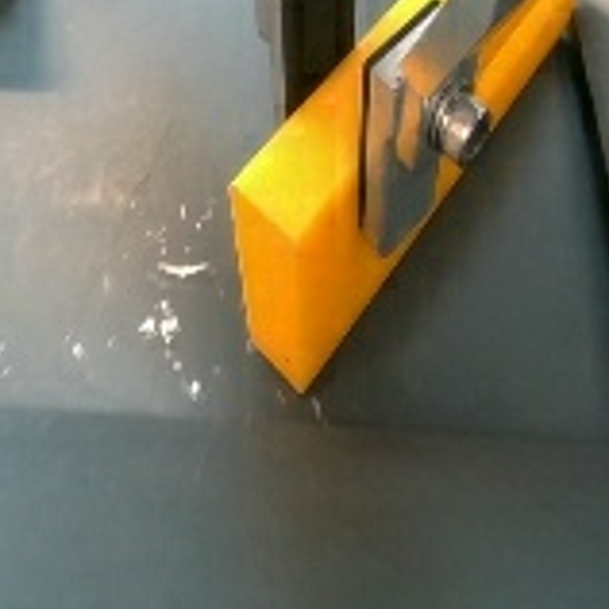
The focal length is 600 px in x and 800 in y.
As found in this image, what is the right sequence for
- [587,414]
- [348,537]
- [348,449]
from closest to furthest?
[348,537] → [348,449] → [587,414]

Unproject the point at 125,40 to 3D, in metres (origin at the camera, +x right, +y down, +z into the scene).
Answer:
(-0.065, -0.072, 0.217)

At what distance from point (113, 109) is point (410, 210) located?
11.3 centimetres

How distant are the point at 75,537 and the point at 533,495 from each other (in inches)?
3.73

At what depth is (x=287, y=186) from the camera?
0.133 meters

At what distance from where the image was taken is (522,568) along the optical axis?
0.364 feet

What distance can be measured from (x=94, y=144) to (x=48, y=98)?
0.078 feet

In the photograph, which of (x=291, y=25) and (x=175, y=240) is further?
(x=175, y=240)

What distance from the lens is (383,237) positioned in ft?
0.470

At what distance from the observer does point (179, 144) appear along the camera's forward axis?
0.199m

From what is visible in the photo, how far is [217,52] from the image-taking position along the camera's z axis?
216 millimetres

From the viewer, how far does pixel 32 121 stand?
0.202 m

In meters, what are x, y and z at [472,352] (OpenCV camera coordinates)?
(0.048, 0.010, 0.172)

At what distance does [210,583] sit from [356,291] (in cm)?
7.5

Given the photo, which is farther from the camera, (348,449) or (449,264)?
(449,264)

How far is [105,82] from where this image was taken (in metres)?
0.209

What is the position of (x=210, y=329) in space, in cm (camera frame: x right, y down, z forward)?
(-2.7, 0.5, 17.4)

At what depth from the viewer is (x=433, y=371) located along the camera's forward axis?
0.557 feet

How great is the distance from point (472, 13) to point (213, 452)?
0.089m

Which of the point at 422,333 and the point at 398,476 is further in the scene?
the point at 422,333

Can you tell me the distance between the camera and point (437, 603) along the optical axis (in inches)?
4.05

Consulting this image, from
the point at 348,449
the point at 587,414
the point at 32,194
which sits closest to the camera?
the point at 348,449

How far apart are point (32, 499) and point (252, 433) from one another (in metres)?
0.049
